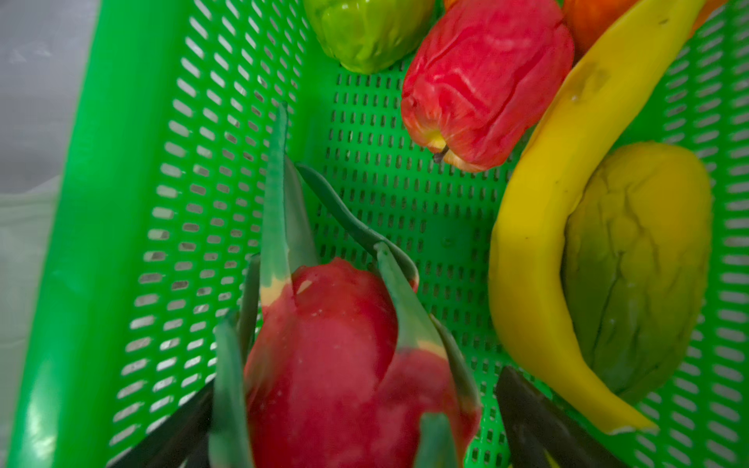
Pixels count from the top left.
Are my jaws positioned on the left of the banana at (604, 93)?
yes

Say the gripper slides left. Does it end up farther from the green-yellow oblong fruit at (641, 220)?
yes

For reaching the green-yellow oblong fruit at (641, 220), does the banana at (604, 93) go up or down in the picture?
down

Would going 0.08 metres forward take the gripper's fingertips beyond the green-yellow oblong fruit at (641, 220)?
yes

